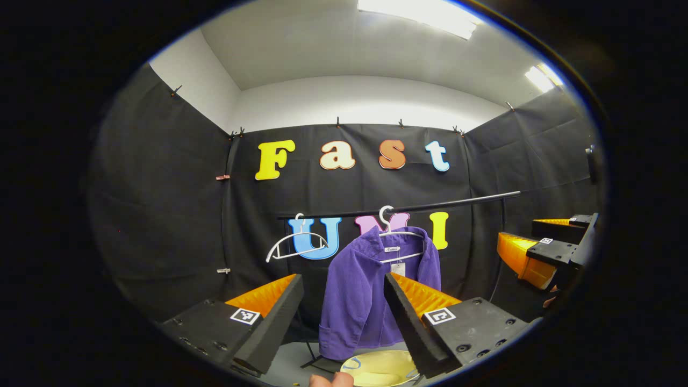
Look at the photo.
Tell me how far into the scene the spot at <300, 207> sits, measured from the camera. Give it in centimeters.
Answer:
104.2
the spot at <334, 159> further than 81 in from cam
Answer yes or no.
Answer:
No
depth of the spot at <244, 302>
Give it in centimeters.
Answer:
8.4
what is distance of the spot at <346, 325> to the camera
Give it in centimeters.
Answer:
39.1
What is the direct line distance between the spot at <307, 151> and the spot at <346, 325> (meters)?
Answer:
1.108
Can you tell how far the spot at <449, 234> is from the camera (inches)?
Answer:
40.1
